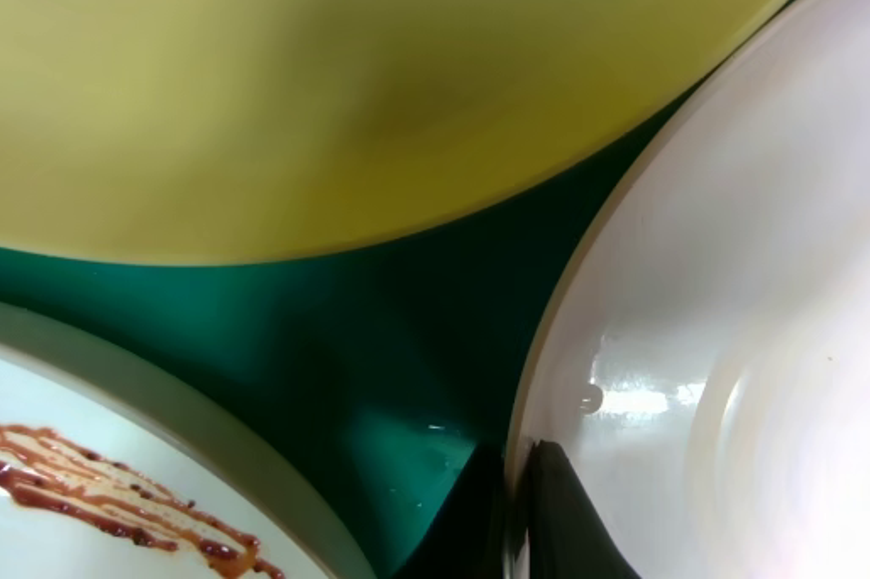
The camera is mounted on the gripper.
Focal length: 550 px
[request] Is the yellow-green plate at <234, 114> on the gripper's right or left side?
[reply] Left
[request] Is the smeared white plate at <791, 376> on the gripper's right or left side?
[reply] Right
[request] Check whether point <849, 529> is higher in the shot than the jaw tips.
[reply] No
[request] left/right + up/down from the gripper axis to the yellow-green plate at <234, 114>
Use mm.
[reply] Left: 40 millimeters, then up: 58 millimeters
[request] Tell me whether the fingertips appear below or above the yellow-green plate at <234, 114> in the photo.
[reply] Below
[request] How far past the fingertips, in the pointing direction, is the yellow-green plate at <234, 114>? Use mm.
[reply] ~11 millimeters
